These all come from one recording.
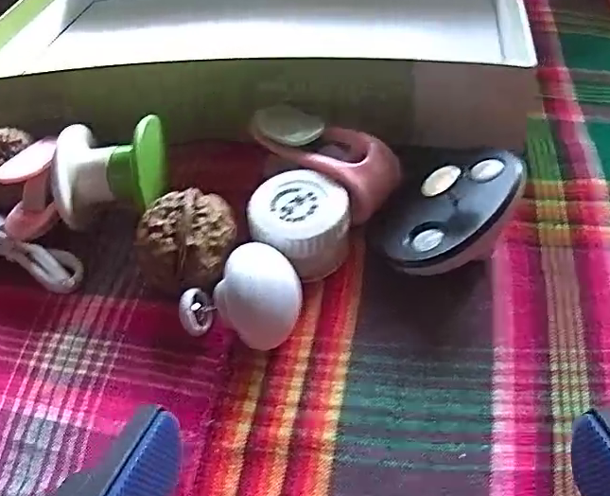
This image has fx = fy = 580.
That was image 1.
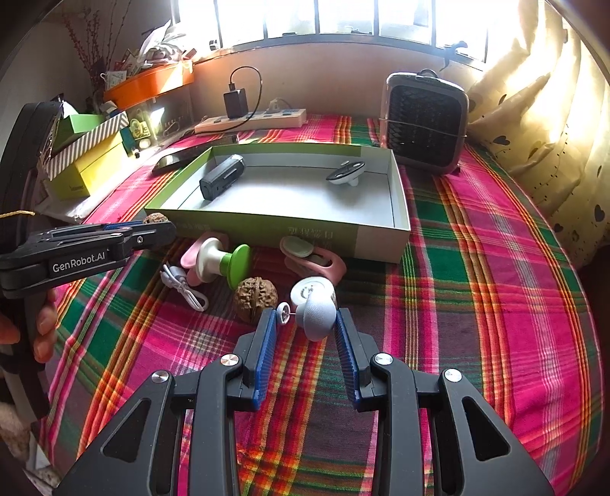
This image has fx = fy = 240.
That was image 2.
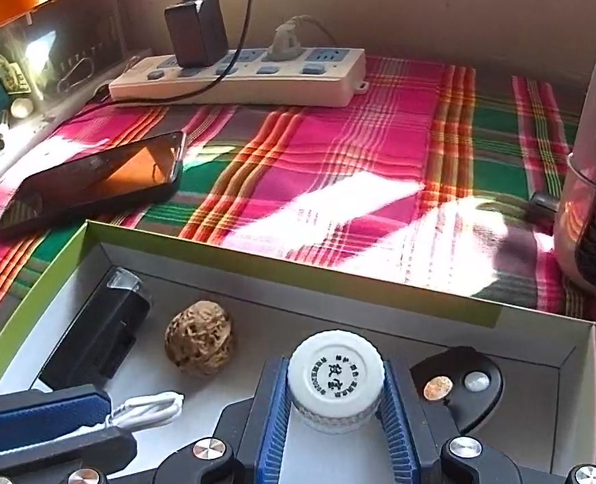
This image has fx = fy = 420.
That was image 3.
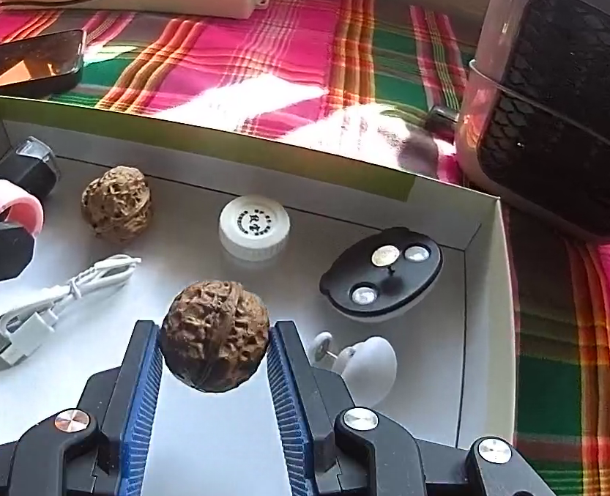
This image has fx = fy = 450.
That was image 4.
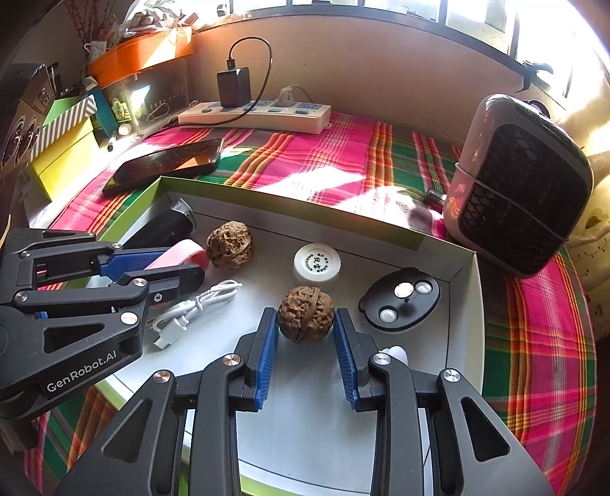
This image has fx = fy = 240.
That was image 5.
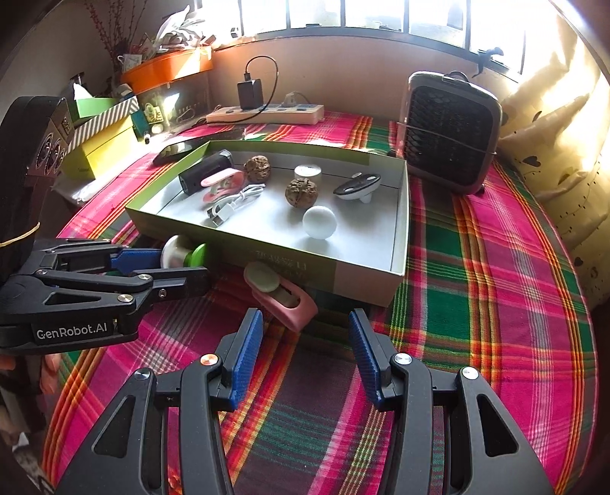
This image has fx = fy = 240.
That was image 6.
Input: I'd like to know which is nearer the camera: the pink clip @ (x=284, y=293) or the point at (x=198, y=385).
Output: the point at (x=198, y=385)
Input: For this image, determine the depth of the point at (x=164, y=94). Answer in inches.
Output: 16.0 in
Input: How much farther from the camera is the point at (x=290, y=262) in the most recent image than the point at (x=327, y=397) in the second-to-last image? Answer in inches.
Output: 1.4 in
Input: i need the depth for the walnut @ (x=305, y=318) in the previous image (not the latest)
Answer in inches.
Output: 4.1 in
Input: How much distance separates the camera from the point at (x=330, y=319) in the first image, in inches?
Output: 6.0 in
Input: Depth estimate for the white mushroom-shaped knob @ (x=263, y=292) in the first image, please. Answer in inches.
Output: 5.3 in
